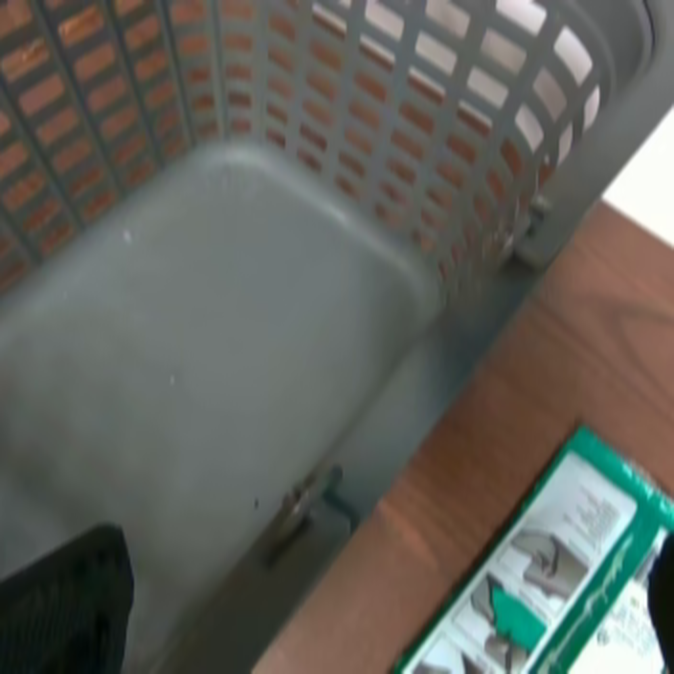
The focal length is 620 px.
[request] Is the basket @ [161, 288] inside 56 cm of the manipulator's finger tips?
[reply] Yes
